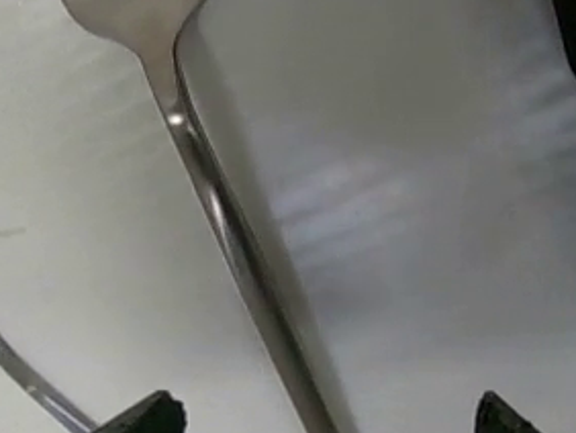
Roughly how far is point 362,162 from point 72,254 in the actual scene?
1. 8.8 centimeters 2. 6.3 centimeters
-> 2
Order point 389,45 and point 72,254 by distance to the camera: which is closest?
1. point 389,45 2. point 72,254
-> 1
Based on this photo, what's the distance between point 389,45 and point 72,350?
1. 2.4 centimeters 2. 3.8 centimeters 3. 9.8 centimeters 4. 6.1 centimeters
-> 3
what depth is point 444,19 at
1. 13.6 centimeters 2. 4.8 centimeters 3. 8.1 centimeters 4. 2.9 centimeters
-> 1
How much is the distance from point 444,19 to point 501,197?
1. 3.6 centimeters 2. 1.3 centimeters 3. 2.1 centimeters 4. 6.1 centimeters
-> 1
